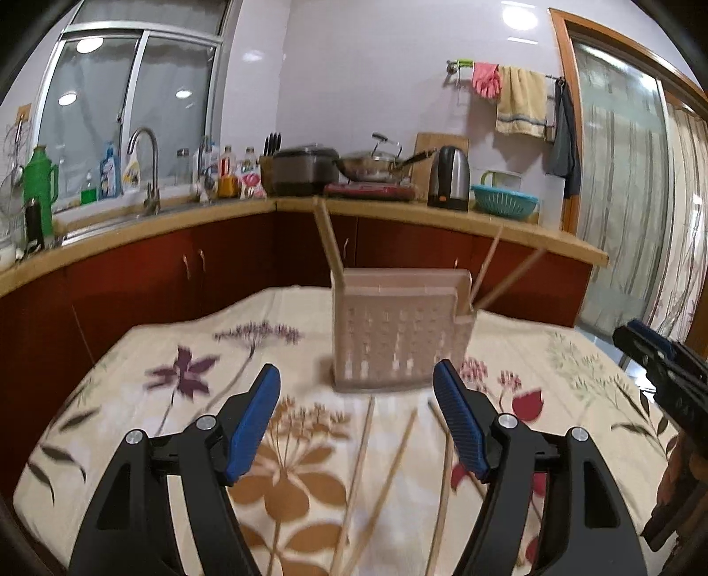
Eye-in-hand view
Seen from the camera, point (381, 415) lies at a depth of 302 mm.
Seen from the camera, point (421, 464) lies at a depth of 236 mm.
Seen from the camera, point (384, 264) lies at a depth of 836 mm.
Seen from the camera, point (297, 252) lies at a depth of 999 mm.
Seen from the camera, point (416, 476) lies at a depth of 224 mm.
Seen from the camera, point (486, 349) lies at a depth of 436 mm.
